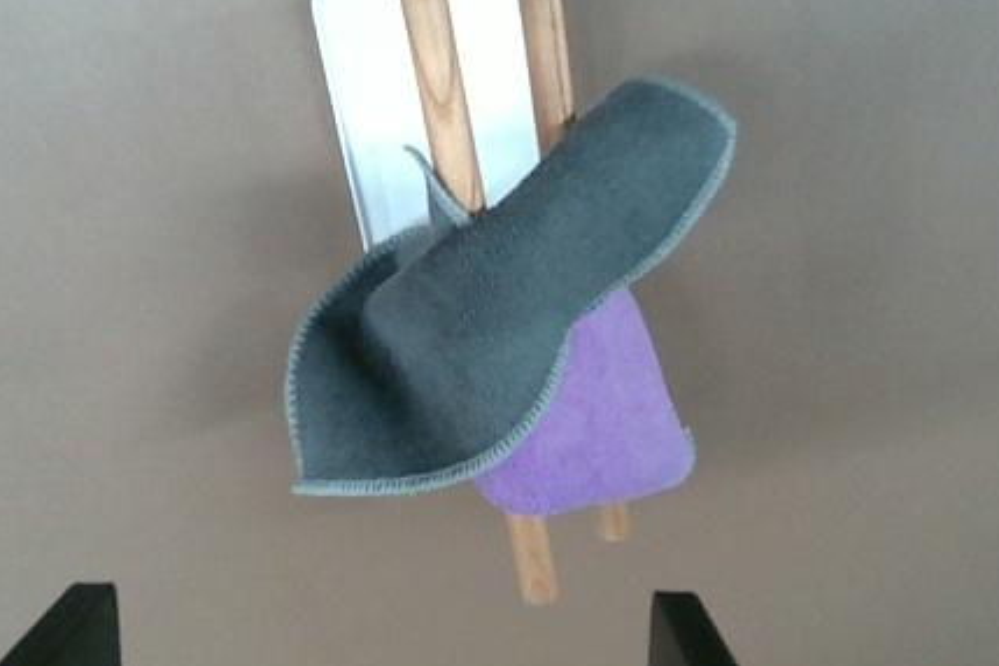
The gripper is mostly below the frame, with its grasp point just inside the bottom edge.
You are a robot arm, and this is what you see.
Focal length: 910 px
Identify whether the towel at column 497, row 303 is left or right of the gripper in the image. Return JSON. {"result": "right"}
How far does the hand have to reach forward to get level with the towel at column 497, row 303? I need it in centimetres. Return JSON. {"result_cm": 14}
